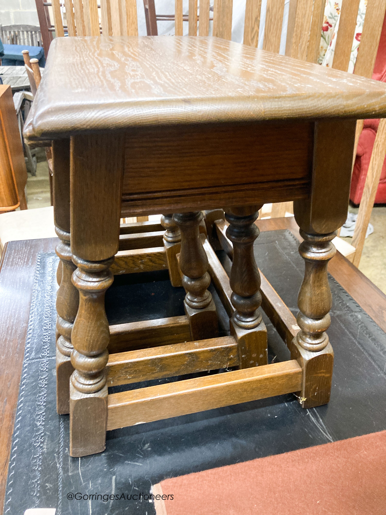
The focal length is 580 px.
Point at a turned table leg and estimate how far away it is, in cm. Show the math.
Pixel: (92, 279)
Endpoints: (85, 455), (98, 135)
Span in the image = √((98 - 85)² + (455 - 135)²) = 320 px
Physical span ≈ 41.0 cm
Distance = focal length · physical span / span in the image = 580 · 41.0 / 320 = 74.3 cm
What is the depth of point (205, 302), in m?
1.016
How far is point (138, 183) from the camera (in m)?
0.705
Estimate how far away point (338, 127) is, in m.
0.720
